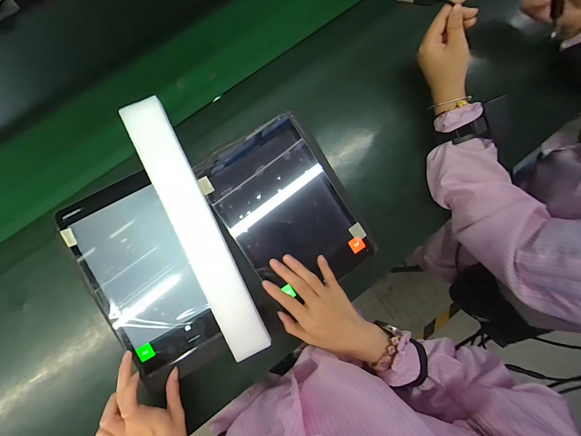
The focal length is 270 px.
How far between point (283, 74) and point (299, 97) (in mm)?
45

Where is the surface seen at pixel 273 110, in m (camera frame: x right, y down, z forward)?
(-0.027, -0.170, 0.424)

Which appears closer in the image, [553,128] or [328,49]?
[328,49]

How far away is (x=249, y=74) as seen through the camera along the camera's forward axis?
43.8 cm

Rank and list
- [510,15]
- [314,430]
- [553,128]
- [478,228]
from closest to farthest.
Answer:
[314,430] → [478,228] → [510,15] → [553,128]

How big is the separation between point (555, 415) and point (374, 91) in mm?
467

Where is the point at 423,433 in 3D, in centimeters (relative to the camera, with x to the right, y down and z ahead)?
(10.8, 17.5, 21.9)

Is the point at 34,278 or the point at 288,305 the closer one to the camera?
the point at 288,305

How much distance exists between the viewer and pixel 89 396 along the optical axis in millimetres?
399

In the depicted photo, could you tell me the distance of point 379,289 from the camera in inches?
46.76

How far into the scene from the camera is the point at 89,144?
40.8 cm

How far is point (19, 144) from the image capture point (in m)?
0.403

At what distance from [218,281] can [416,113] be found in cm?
41.2

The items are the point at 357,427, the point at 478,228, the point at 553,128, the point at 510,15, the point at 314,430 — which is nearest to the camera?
the point at 357,427

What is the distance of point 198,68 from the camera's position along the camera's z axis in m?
0.442

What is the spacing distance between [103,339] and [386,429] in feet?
1.322

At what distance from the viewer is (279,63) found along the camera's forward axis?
433 mm

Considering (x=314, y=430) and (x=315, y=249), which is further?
(x=315, y=249)

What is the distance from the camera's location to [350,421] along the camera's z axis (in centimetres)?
26.9

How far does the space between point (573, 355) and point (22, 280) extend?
78.7 centimetres

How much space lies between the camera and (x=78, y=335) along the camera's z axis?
0.406m

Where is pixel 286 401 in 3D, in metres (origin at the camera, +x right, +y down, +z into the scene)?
(-0.005, 0.233, 0.343)

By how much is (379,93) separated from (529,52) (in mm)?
298
